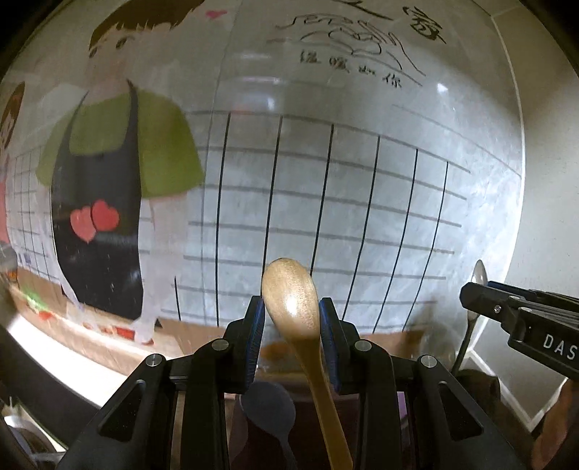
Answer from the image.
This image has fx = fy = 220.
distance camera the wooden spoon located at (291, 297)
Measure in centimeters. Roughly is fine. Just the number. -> 12
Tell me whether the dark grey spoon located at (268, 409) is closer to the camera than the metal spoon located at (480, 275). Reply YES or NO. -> YES.
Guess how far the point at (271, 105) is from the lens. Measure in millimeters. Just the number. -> 148
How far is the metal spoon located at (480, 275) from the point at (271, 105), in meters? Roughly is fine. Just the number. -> 0.31
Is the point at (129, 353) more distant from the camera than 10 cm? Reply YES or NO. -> YES.
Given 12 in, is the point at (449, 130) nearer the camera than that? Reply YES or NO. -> YES.
